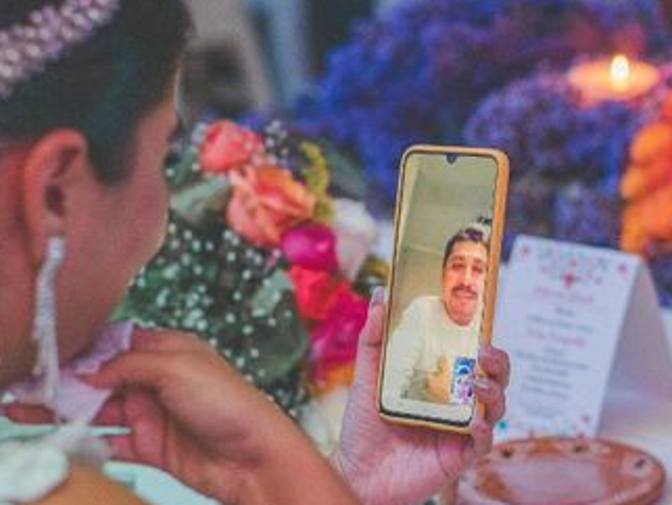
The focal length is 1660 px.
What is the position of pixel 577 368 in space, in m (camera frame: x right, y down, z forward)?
(0.28, 0.14, 1.95)

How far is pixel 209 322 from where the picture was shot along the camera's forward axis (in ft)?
6.32

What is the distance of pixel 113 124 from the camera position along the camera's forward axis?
1064 millimetres

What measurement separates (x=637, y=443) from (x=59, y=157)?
1076mm

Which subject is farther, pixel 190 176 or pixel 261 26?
pixel 261 26

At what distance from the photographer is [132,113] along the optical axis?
3.53 feet

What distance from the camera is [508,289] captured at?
203cm

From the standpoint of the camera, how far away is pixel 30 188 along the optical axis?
1.03 meters

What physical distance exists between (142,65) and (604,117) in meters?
1.54

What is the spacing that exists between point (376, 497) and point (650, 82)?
1283 mm

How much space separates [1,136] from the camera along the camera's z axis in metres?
1.02

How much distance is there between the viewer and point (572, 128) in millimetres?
2536

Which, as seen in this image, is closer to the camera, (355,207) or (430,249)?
(430,249)

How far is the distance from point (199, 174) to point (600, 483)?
1.99 feet

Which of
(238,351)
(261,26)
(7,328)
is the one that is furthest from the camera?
(261,26)

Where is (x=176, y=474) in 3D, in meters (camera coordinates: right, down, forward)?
(-0.13, 0.18, 1.37)

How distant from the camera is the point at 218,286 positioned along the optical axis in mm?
1950

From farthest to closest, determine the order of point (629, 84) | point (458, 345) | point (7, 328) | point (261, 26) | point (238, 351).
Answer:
1. point (261, 26)
2. point (629, 84)
3. point (238, 351)
4. point (458, 345)
5. point (7, 328)

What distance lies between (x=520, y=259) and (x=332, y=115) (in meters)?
0.86

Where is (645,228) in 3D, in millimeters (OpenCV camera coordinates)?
(452, -35, 2414)

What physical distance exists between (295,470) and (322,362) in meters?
0.69

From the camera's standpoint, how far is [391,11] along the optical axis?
289cm

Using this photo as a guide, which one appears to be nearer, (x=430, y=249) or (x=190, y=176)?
(x=430, y=249)
